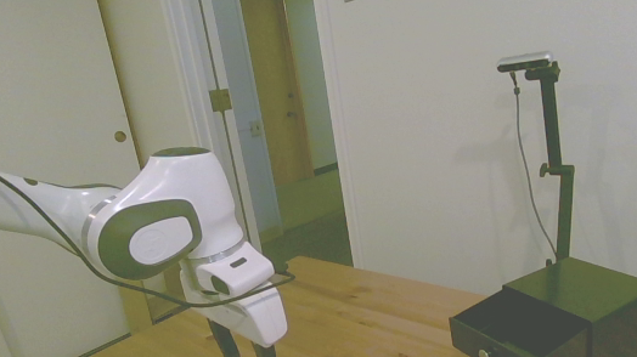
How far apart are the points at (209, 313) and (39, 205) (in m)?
0.255
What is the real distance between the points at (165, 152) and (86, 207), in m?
0.107
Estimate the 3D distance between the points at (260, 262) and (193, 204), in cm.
11.1
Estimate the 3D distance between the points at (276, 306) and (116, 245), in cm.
19.9
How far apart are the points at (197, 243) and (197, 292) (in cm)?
15.7
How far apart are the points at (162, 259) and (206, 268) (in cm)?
7.2
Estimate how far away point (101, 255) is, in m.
0.509
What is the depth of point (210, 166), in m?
0.582
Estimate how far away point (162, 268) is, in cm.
53.7
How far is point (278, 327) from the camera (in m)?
0.609
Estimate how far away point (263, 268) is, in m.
0.600
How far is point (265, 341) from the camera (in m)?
0.602
